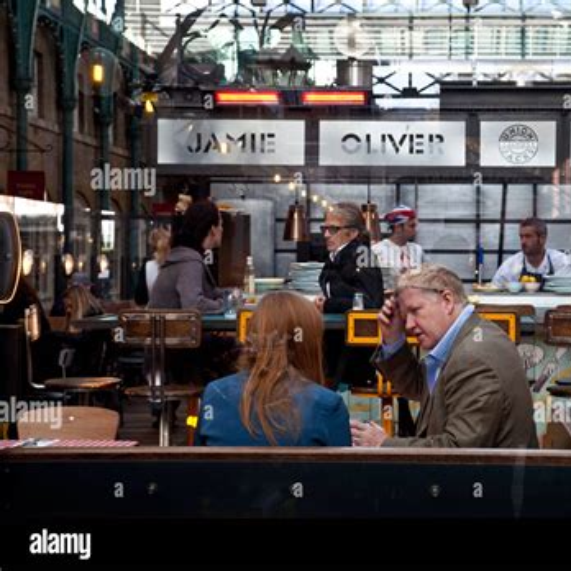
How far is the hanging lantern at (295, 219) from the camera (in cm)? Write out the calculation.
Edge pixels: (298, 202), (293, 242)
Physical span ≈ 22.9 cm
Span in pixels = √((298 - 293)² + (242 - 202)²) = 40 px
Focal length ≈ 1300 px
Depth = focal length · physical span / span in pixels = 1300 · 22.9 / 40 = 744.2 cm
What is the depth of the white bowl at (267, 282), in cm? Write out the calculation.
Edge pixels: (254, 281), (285, 281)
Physical span ≈ 16.5 cm
Span in pixels = 285 - 254 = 31 px
Depth = focal length · physical span / span in pixels = 1300 · 16.5 / 31 = 691.9 cm
